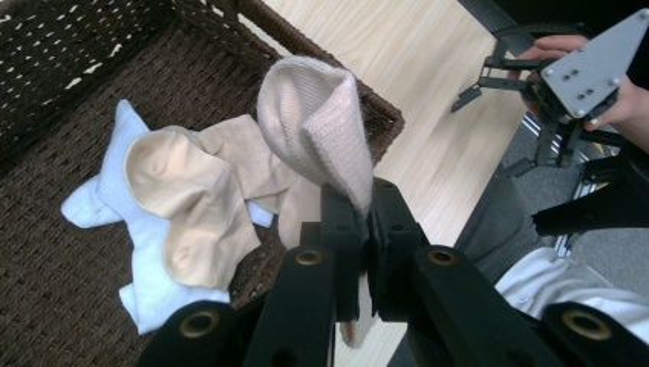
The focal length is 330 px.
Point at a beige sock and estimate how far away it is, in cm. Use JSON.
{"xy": [182, 185], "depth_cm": 28.3}
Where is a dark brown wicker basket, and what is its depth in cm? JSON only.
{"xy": [185, 66], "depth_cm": 34.8}
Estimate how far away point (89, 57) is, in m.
0.305
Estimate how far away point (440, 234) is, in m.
0.415
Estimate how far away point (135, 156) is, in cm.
26.8
